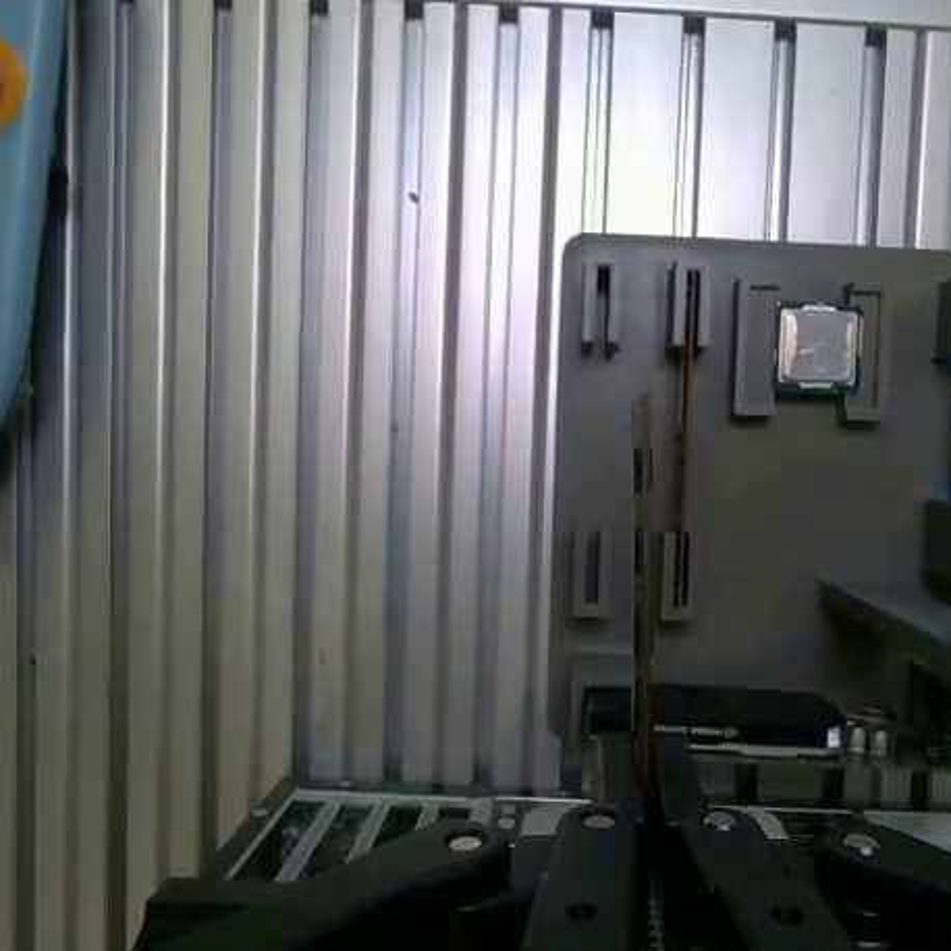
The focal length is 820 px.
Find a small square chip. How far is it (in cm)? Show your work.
Pixel: (819, 337)
Endpoints: (817, 304), (817, 393)
Apparent size = 393 - 304 = 89 px
Actual size ~ 3.6 cm
Depth = focal length * actual size / apparent size = 820 * 3.6 / 89 = 33.2 cm
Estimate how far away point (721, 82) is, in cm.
34.5
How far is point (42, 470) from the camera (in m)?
0.345
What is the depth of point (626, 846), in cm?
11.0
